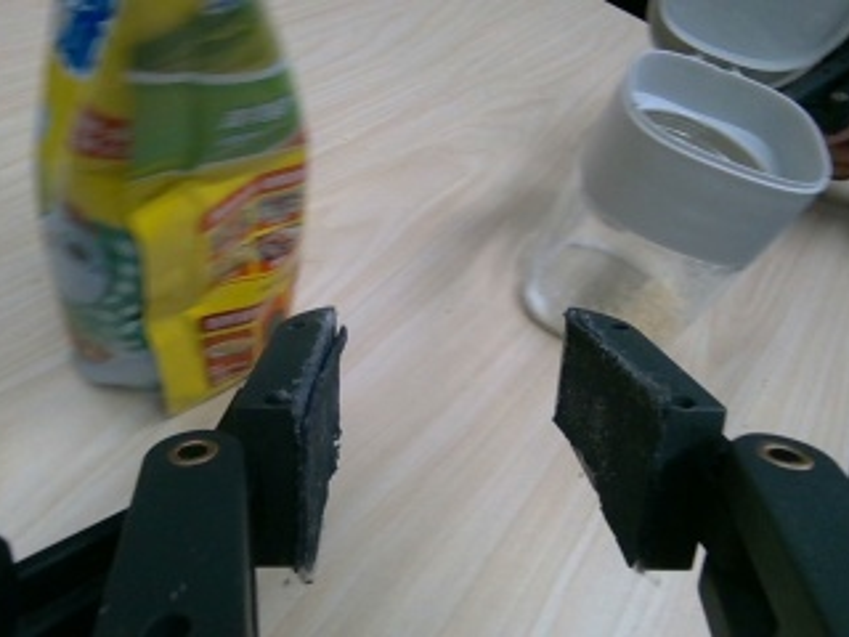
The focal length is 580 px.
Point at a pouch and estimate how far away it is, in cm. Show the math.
Position in the image: (168, 200)
Opposite edges: (38, 207), (303, 207)
Apparent span = 303 − 38 = 265 px
Actual span ≈ 6.5 cm
Depth = focal length × actual span / apparent span = 580 × 6.5 / 265 = 14.2 cm
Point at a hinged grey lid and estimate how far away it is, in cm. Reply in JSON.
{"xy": [691, 173], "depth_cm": 18.4}
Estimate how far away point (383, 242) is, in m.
0.276
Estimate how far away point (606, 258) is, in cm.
22.4
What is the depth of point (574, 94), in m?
0.411
